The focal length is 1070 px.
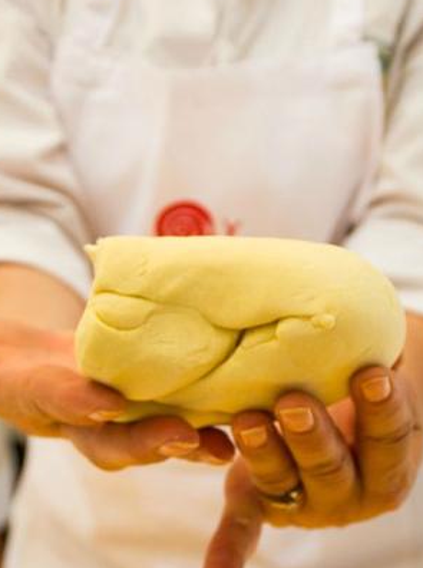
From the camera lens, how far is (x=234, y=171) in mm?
1028

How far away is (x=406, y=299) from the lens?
90 cm

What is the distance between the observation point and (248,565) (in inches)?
41.0

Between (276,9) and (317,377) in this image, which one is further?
(276,9)

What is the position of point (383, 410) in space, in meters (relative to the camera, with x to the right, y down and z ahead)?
(0.10, 0.07, 0.64)

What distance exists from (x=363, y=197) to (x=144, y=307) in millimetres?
473

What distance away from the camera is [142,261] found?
61cm

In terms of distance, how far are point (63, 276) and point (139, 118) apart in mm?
185

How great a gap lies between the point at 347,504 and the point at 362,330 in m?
0.19

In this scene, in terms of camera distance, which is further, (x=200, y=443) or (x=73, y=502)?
(x=73, y=502)

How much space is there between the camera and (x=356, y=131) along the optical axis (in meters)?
1.03

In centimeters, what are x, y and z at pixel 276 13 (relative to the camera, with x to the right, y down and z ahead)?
(6, -26, 105)

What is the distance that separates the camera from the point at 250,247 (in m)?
0.61

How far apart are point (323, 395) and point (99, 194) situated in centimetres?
47

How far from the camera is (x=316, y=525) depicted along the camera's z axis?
0.78m

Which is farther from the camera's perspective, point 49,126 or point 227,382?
point 49,126

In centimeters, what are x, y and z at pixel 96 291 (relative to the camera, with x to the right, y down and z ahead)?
(-7, 0, 62)

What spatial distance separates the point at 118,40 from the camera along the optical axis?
1.05m

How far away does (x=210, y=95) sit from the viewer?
1.03 metres

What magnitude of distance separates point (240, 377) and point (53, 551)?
0.57 metres

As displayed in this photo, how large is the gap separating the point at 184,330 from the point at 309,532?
0.47 meters
